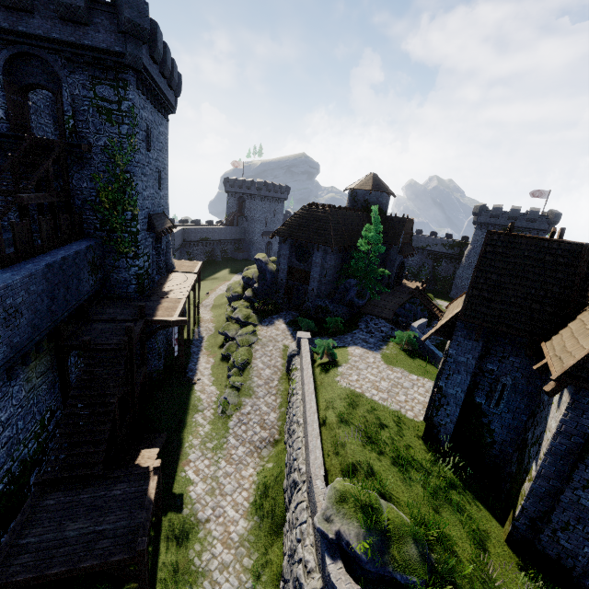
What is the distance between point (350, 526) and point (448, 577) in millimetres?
2852

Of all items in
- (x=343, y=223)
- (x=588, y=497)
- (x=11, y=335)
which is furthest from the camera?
(x=343, y=223)

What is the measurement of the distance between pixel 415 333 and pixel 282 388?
408 inches

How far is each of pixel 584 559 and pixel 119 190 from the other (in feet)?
83.4

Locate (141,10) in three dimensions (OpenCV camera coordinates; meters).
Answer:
(-8.18, -15.15, 15.72)

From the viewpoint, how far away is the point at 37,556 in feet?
28.4

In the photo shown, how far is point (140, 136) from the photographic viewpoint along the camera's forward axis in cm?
1884

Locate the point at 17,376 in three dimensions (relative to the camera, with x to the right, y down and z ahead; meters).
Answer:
(-10.61, 3.15, 11.26)

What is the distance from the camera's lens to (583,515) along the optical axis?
7.72 metres

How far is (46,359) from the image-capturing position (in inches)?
540

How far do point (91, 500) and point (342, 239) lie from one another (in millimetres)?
25072

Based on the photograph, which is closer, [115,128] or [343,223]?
[115,128]

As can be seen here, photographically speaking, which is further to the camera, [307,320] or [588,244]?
[307,320]

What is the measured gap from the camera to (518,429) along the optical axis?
11.0 meters

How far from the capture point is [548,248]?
34.8 feet

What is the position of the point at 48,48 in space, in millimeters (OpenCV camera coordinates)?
(-13042, -13042, 15602)

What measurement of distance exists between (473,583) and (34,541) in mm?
12864

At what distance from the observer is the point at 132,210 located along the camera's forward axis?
19.0 m

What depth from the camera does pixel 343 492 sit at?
924 cm

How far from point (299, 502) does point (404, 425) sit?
19.3 ft

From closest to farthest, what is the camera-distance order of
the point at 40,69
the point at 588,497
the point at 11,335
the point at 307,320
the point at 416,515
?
the point at 588,497 < the point at 416,515 < the point at 11,335 < the point at 40,69 < the point at 307,320

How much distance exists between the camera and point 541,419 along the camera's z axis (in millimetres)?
9258

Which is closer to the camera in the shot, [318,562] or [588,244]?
[318,562]
